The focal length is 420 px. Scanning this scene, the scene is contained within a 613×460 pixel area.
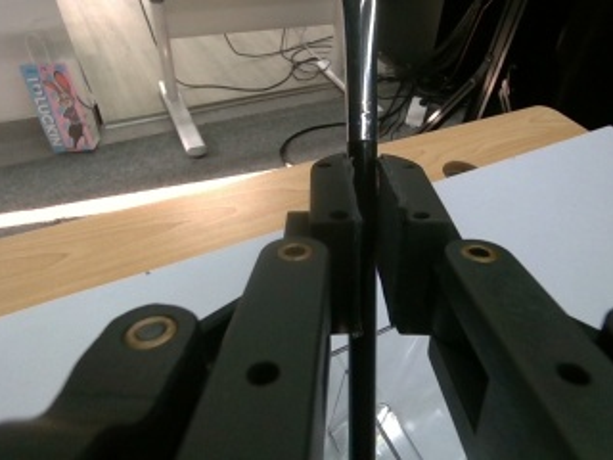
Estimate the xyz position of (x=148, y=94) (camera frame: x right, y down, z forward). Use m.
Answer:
(-0.659, -0.567, 1.796)

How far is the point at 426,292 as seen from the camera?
0.089m

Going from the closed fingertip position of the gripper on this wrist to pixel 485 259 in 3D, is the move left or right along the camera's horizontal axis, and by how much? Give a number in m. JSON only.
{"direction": "right", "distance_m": 0.020}

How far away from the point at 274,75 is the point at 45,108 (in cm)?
97.4

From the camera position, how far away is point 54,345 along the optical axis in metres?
0.276

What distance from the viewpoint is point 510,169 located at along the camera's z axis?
1.485 ft

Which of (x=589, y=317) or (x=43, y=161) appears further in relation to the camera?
(x=43, y=161)

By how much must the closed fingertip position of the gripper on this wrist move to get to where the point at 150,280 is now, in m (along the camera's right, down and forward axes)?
(-0.128, 0.042, 0.209)

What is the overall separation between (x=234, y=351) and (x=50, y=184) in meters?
1.529

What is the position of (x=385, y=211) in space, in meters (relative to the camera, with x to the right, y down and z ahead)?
(0.020, -0.005, 0.103)

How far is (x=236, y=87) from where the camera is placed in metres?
1.876

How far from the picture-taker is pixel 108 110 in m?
1.680

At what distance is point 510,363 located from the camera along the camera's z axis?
2.16 inches

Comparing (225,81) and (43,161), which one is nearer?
(43,161)

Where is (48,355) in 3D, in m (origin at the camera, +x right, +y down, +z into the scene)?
(-0.160, 0.078, 0.271)

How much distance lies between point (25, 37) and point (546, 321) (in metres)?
1.659

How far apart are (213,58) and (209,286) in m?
1.937

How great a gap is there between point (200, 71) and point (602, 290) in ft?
6.287

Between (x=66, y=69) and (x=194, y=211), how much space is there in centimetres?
122.4

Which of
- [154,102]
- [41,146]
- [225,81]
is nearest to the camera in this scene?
[41,146]

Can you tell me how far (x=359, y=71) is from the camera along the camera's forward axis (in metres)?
0.109

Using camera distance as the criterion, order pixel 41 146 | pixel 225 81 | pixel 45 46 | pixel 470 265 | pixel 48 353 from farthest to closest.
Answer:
pixel 225 81 → pixel 41 146 → pixel 45 46 → pixel 48 353 → pixel 470 265

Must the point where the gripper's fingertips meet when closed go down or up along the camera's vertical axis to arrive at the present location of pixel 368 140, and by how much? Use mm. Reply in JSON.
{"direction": "up", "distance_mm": 20}

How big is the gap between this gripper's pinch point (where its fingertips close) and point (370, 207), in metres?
0.008

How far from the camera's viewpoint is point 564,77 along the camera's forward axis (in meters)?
1.235

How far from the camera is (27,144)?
148.4 cm

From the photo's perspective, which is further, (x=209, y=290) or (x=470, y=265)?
(x=209, y=290)
